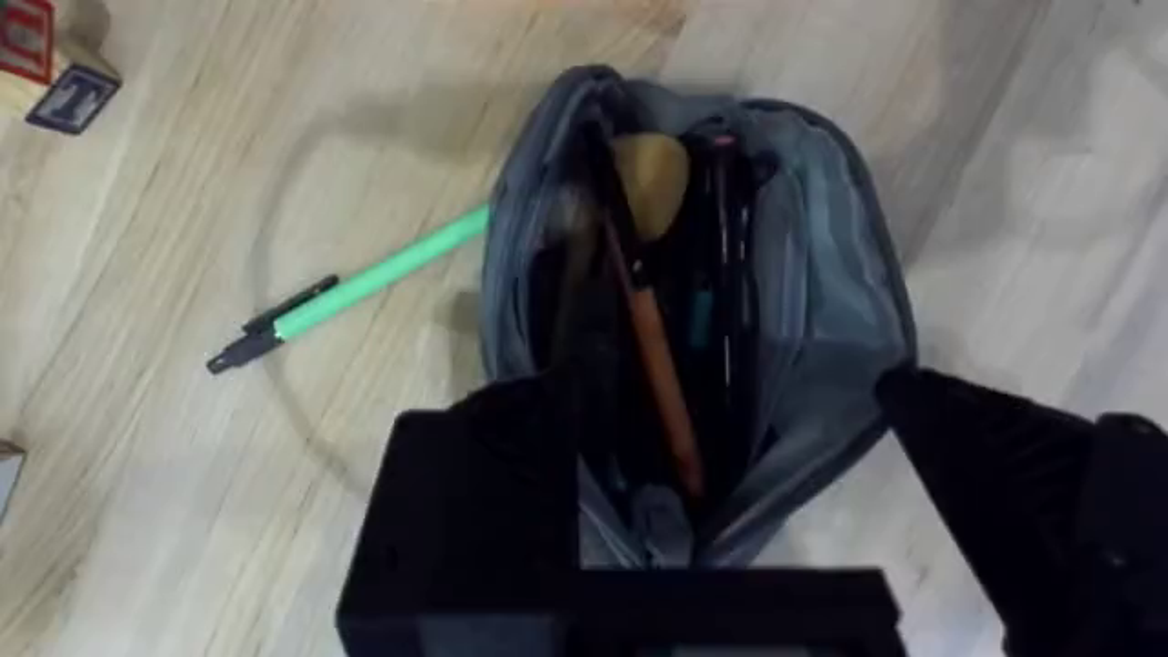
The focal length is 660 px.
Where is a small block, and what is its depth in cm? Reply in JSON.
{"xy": [83, 90], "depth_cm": 25.3}
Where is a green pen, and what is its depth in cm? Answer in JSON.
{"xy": [314, 307], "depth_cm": 27.3}
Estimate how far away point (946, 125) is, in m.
0.29
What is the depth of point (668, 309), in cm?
26.1
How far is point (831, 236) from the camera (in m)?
0.22
